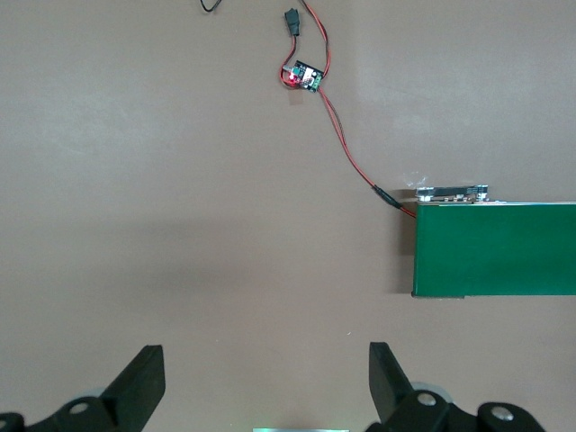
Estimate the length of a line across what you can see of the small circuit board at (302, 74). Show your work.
Actual size ≈ 5.1 cm
Opposite edges: (291, 70), (320, 83)
Size in the image = √((320 - 291)² + (83 - 70)²) = 32 px
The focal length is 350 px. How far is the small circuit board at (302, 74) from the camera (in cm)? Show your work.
Depth = focal length · actual size / size in the image = 350 · 5.1 / 32 = 55.8 cm
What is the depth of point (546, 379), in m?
0.655
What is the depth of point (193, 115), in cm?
59.1
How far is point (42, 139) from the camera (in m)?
0.606
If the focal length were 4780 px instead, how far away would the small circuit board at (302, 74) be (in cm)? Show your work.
Depth = focal length · actual size / size in the image = 4780 · 5.1 / 32 = 761.8 cm
